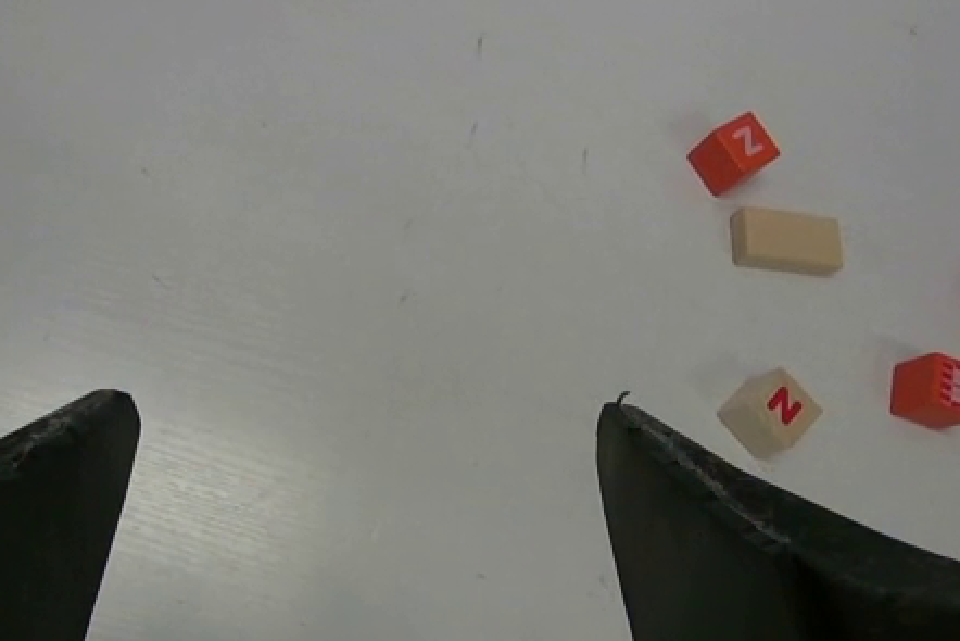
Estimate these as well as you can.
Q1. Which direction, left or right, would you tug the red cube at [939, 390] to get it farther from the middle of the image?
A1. right

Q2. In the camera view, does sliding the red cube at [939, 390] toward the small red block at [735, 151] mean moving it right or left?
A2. left

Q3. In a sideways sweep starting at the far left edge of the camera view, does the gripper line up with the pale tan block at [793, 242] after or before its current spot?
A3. after

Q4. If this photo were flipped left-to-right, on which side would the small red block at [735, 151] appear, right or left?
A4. left

